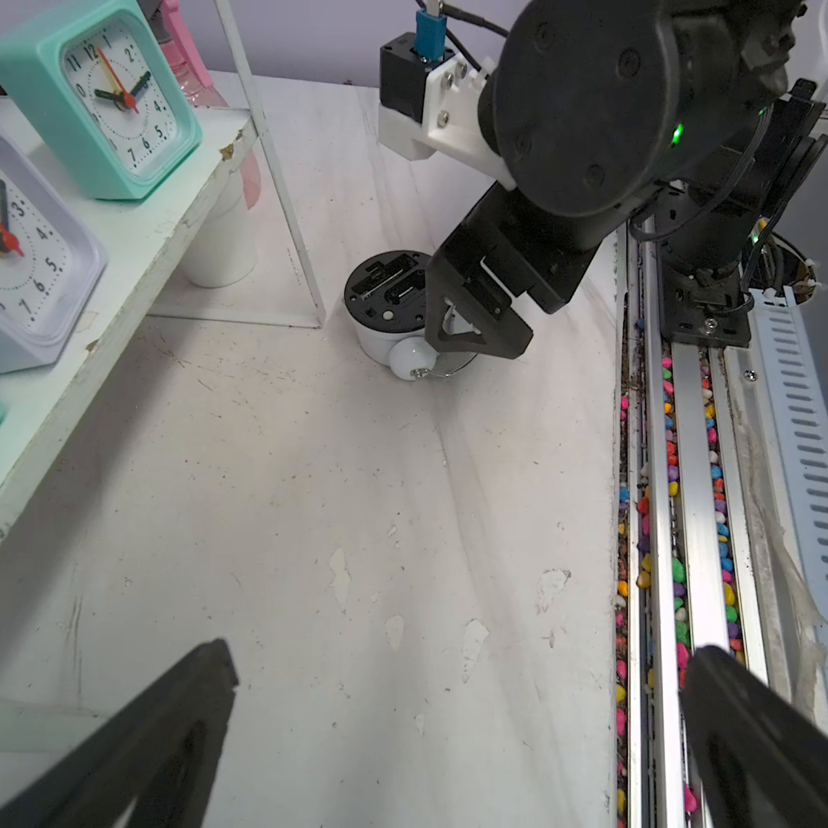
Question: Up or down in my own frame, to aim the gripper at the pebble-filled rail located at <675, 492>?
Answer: down

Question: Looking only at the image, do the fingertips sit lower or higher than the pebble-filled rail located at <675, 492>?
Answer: lower

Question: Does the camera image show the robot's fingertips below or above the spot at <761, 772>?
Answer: above

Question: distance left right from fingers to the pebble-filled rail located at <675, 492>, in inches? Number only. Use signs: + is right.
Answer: +5.8

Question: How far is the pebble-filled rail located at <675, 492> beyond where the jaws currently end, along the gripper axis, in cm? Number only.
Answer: 20.5

